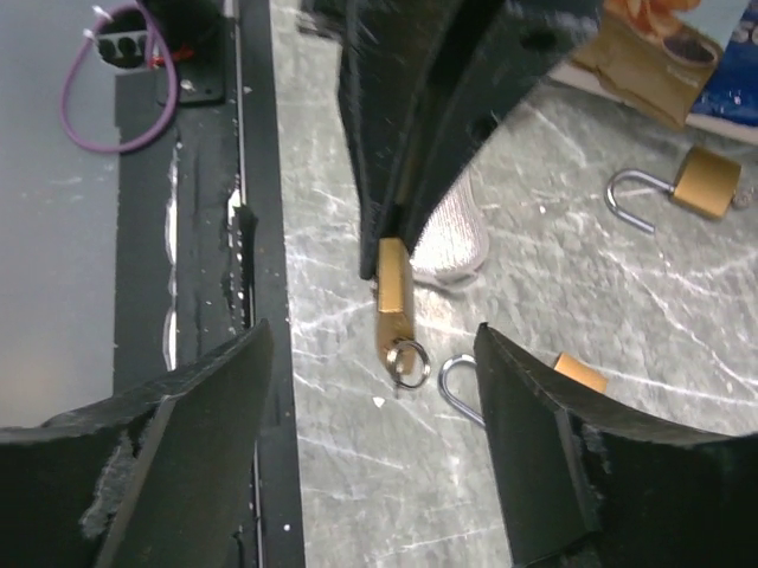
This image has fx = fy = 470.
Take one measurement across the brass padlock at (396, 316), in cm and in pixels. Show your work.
Real size ≈ 4.4 cm
Edge pixels: (396, 238), (396, 370)
Apparent size = 370 - 238 = 132 px
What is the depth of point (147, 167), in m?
0.462
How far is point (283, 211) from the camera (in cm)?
45.6
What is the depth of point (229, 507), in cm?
11.0
